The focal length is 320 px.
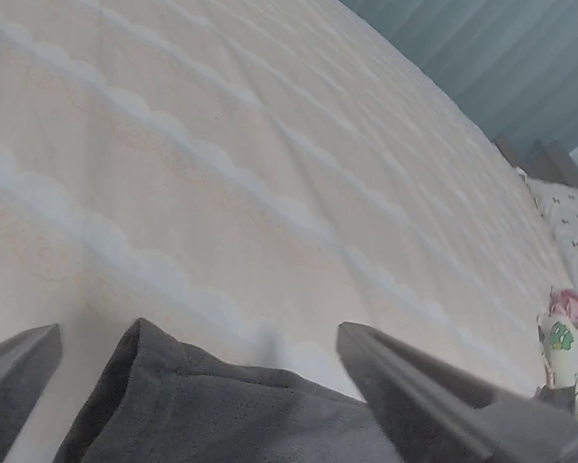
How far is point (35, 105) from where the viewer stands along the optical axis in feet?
0.35

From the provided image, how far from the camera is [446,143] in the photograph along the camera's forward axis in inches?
22.58

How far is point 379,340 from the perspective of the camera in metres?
0.10

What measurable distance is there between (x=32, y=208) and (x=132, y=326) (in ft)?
0.19

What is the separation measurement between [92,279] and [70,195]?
0.04m

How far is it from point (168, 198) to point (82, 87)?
0.08 meters

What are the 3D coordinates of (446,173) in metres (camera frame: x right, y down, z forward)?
(0.236, -0.078, 0.463)

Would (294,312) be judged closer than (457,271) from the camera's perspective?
Yes

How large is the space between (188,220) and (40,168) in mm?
69

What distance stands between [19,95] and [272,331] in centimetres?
16.2

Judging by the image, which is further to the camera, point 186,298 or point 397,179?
point 397,179

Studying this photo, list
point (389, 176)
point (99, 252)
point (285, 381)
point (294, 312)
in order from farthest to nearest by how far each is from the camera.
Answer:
1. point (389, 176)
2. point (294, 312)
3. point (285, 381)
4. point (99, 252)

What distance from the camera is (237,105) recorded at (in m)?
0.21

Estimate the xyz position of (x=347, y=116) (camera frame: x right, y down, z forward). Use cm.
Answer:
(6.4, -11.5, 32.1)

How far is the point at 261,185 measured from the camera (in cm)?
18.3

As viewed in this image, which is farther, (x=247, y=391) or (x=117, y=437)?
(x=247, y=391)

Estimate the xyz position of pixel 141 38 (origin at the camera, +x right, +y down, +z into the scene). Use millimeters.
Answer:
(-97, -133, 177)

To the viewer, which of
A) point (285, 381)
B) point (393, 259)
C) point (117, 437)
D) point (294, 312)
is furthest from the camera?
point (393, 259)

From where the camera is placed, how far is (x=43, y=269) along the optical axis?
0.292 ft

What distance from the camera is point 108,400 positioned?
0.281ft

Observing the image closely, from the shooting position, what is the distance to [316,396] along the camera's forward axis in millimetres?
133

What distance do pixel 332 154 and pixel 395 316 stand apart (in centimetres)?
13.0

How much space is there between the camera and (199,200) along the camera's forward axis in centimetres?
14.9
